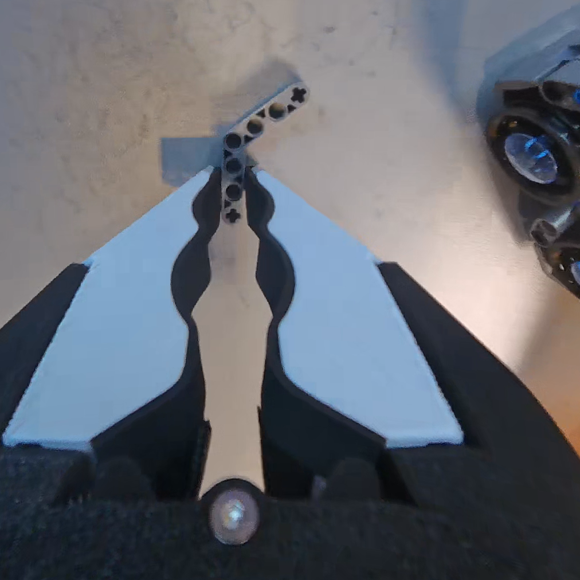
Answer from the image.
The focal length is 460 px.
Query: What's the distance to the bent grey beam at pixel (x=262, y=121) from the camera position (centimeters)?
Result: 14.1
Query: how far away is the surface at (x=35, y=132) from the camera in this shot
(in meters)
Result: 0.137
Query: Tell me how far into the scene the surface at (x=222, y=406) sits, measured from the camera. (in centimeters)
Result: 19.5
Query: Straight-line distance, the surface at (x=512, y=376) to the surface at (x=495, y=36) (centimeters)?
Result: 10.8
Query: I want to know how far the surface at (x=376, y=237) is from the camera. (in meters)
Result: 0.164
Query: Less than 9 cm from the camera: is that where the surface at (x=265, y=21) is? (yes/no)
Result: no
